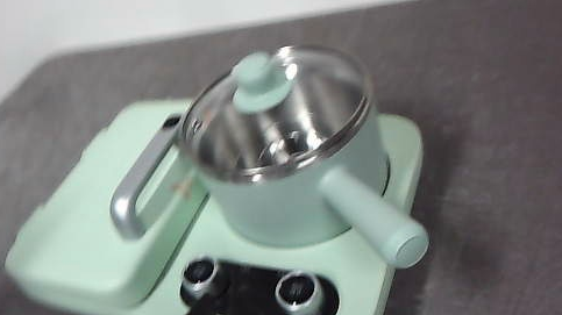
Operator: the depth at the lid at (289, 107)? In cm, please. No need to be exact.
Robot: Somewhere near 43 centimetres.
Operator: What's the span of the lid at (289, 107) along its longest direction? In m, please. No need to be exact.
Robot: Looks like 0.15 metres.
